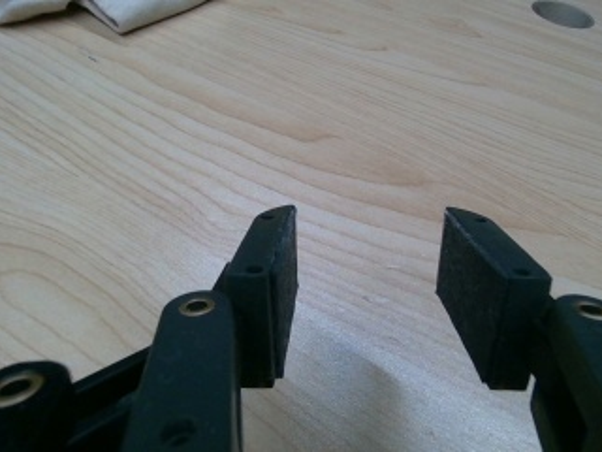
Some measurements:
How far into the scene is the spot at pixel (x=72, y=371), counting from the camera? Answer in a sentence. I'd say 12.2 cm.
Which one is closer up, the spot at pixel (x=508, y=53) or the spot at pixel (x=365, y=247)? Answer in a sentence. That's the spot at pixel (x=365, y=247).
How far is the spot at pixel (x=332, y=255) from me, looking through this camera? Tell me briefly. 15.1 cm from the camera.
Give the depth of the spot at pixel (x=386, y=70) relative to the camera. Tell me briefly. Roughly 23.6 cm from the viewpoint.
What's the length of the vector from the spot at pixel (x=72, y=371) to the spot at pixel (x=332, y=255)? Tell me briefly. ~8.7 cm
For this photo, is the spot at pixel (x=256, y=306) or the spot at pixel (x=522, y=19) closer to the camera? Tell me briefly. The spot at pixel (x=256, y=306).
